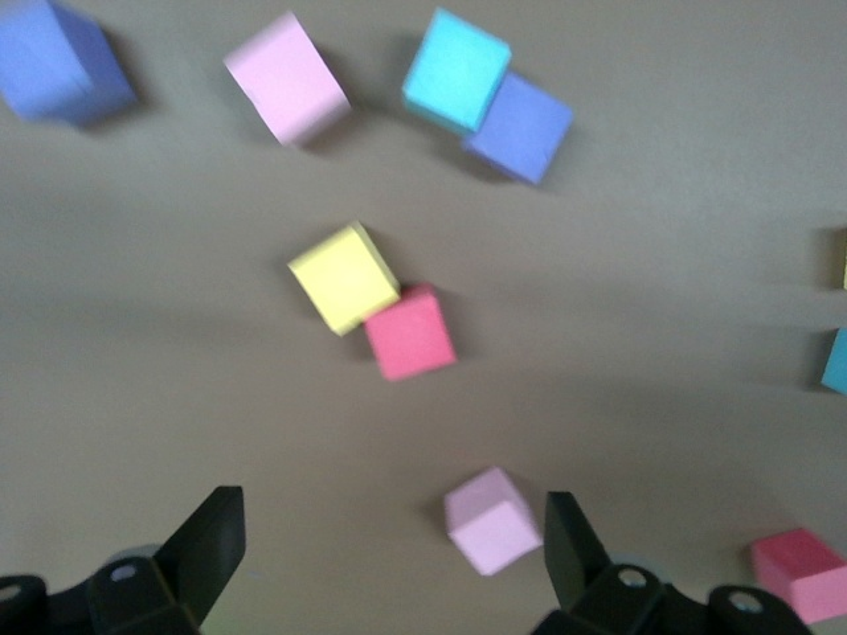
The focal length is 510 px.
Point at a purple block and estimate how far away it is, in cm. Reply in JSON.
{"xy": [524, 126], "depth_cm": 38.3}
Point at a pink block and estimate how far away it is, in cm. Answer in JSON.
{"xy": [281, 72], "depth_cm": 36.1}
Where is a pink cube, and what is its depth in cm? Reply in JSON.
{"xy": [796, 565], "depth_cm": 51.1}
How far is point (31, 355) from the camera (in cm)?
46.8
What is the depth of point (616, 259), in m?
0.470
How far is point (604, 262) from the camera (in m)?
0.471
